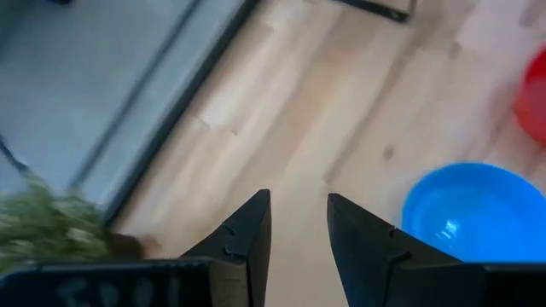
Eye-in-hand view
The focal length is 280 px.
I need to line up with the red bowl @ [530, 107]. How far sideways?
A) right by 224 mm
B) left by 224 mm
A) right by 224 mm
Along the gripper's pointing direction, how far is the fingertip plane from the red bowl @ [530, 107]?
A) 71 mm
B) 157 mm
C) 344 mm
B) 157 mm
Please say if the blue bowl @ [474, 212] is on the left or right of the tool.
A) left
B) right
B) right
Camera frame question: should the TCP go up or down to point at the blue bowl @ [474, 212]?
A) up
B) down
B) down
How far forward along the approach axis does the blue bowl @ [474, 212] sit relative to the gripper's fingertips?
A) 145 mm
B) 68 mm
A) 145 mm
